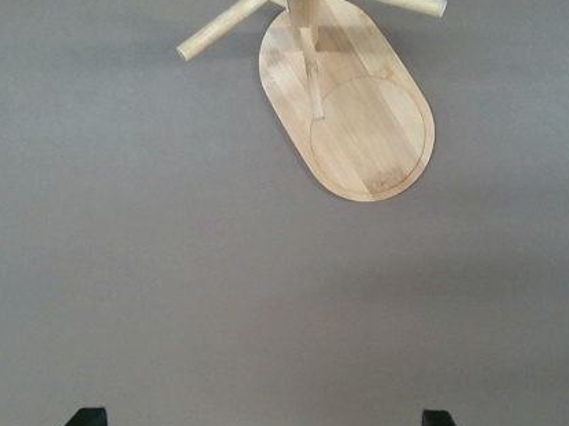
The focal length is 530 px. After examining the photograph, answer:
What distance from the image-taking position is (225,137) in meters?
0.571

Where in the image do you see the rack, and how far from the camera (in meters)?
(361,110), 0.551 meters

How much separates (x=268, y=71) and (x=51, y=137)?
0.243 m

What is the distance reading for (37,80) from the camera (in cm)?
57.1

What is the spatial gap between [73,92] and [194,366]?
328 millimetres

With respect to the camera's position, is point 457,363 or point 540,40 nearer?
point 540,40

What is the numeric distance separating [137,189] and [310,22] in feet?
0.891

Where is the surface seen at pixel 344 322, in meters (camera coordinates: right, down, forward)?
(0.068, 0.123, 0.591)

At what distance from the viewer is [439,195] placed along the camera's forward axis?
0.568 metres

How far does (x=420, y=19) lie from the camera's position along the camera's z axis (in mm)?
547

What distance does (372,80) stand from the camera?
0.546m

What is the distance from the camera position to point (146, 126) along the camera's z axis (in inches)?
22.55

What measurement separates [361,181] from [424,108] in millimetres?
98

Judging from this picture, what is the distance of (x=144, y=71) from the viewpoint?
56.6 cm

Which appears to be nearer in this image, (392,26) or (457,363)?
(392,26)

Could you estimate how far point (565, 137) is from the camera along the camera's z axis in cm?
55.5

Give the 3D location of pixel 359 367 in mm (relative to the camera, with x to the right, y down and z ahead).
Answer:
(86, 177, 597)
